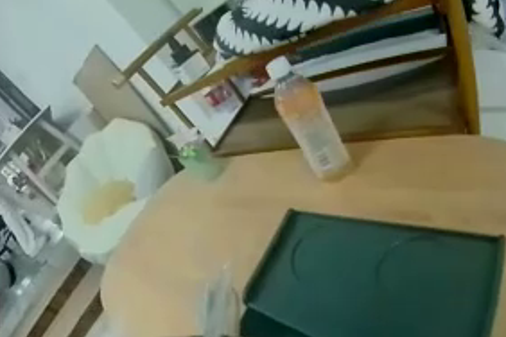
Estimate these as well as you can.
How wide do my fingers need to spread to hold the bottle?

65 millimeters

Out of the dark green box and the bottle, which is closer in?

the dark green box

